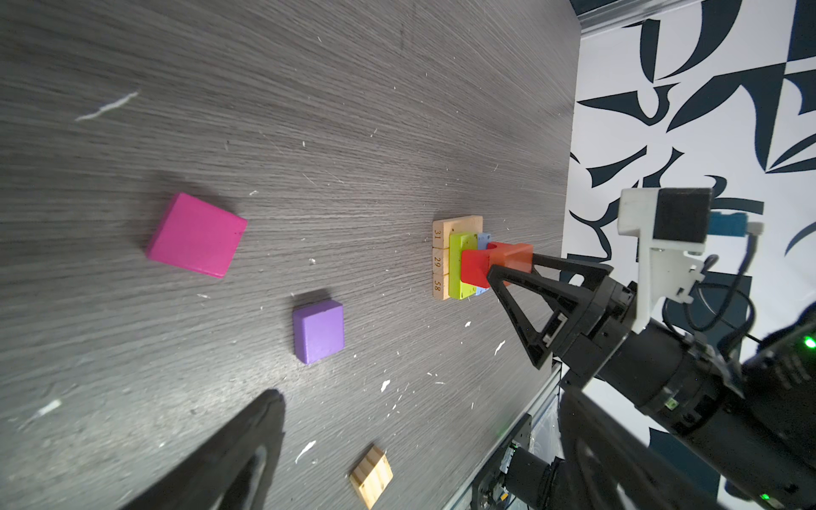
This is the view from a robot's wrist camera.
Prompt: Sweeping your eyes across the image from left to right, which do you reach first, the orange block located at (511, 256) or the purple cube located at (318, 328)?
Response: the purple cube

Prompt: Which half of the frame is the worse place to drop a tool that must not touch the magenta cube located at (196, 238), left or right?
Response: left

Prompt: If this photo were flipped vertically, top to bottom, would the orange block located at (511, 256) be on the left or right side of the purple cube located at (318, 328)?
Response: right

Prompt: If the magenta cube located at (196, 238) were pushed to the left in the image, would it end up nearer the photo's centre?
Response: no

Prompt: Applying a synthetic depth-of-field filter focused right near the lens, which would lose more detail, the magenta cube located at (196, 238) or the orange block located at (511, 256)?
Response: the orange block

